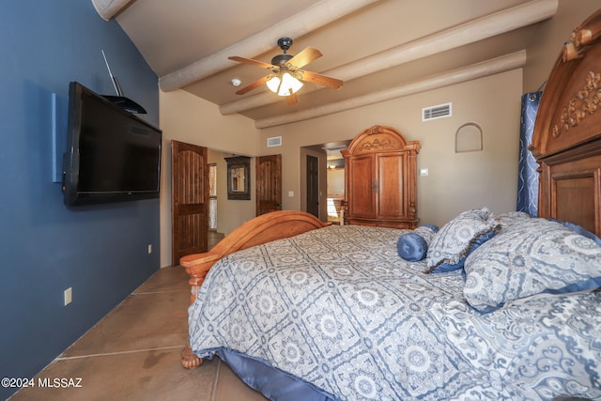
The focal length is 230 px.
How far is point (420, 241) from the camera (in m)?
1.440
